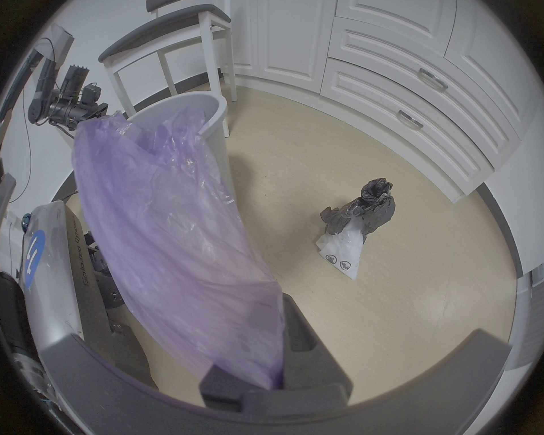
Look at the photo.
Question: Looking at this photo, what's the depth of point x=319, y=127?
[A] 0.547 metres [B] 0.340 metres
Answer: [A] 0.547 metres

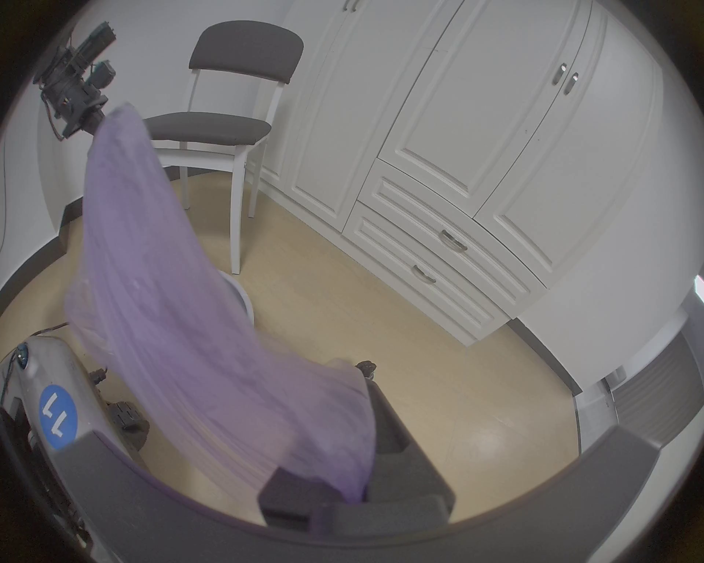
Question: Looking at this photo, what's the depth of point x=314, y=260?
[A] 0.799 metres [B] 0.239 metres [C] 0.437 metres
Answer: [A] 0.799 metres

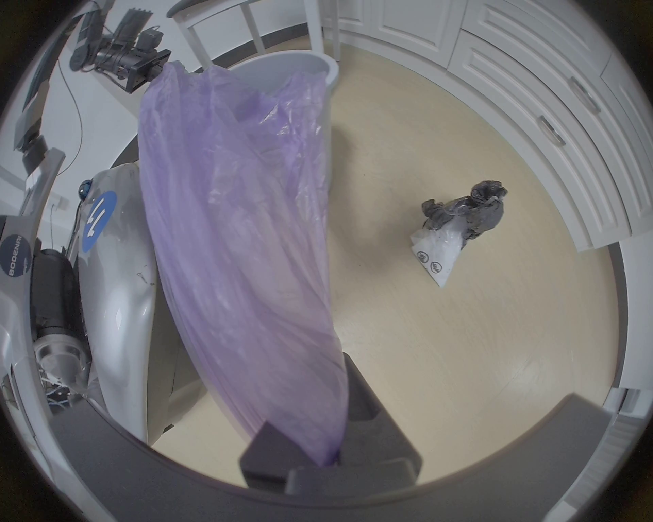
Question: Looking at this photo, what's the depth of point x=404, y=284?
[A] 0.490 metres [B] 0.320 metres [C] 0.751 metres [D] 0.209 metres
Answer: [B] 0.320 metres

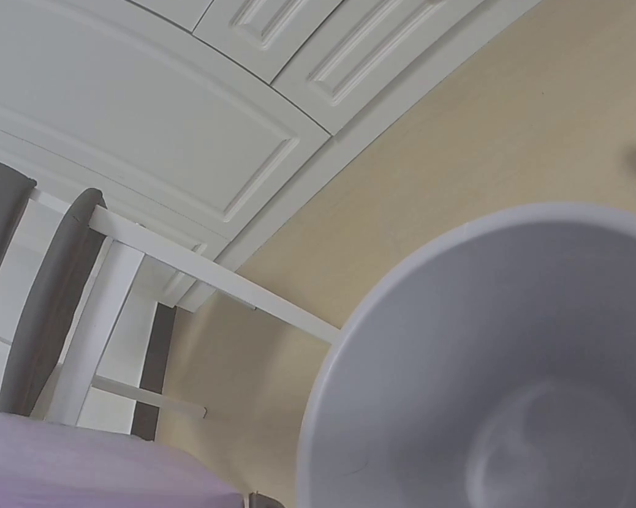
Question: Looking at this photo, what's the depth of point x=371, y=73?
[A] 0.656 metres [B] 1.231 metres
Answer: [A] 0.656 metres

